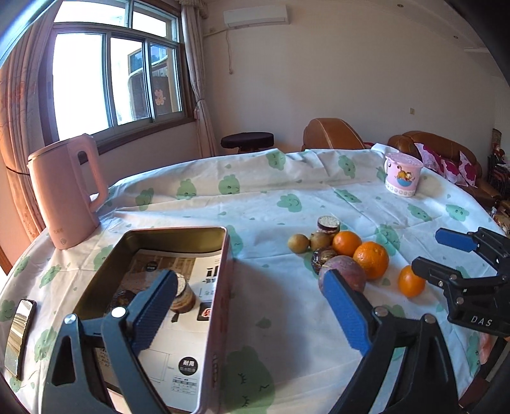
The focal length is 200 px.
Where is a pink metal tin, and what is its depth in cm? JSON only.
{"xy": [220, 287], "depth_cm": 16.0}
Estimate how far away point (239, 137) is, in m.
2.03
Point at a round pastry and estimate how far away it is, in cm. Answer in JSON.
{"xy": [183, 295], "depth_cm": 16.8}
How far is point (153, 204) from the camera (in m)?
0.37
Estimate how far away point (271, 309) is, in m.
0.18
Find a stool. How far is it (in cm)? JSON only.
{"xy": [247, 140], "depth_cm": 192.1}
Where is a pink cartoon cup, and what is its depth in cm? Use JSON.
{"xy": [402, 174], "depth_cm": 32.5}
